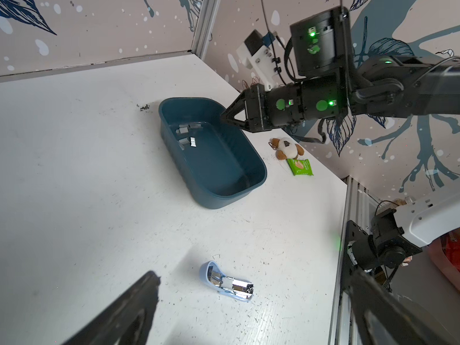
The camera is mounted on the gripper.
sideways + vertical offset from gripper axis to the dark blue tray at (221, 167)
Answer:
left 7.0 centimetres and down 11.3 centimetres
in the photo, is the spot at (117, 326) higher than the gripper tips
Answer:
no
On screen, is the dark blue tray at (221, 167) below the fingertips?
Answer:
no
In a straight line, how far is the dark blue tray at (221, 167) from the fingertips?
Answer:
37.0 centimetres
